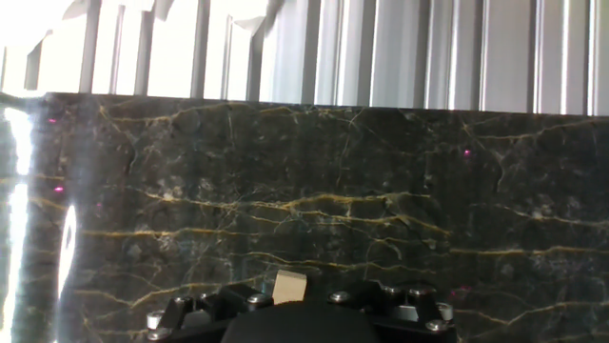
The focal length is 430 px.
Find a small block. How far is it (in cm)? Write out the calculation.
Pixel: (288, 285)
Edge pixels: (274, 286), (304, 292)
Apparent span = sqrt((304 - 274)^2 + (292 - 286)^2) = 31 px
Real span ≈ 2.0 cm
Depth = focal length * real span / apparent span = 430 * 2.0 / 31 = 27.7 cm
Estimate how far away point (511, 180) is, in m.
0.291
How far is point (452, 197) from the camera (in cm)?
29.2
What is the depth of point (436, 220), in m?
0.292
